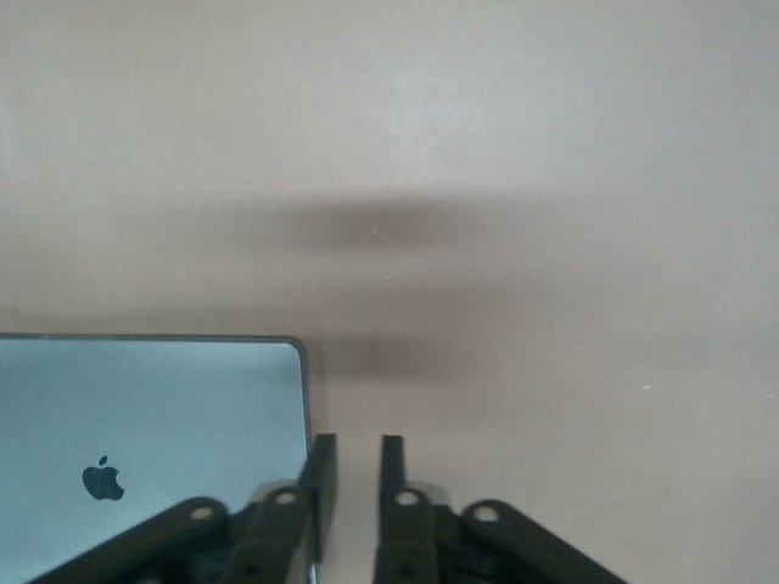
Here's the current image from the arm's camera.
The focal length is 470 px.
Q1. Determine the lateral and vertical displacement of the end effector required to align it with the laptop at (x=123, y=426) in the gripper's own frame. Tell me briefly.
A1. It's 177 mm left and 52 mm down.

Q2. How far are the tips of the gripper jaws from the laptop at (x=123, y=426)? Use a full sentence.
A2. The separation between the fingertips and the laptop at (x=123, y=426) measures 245 mm.

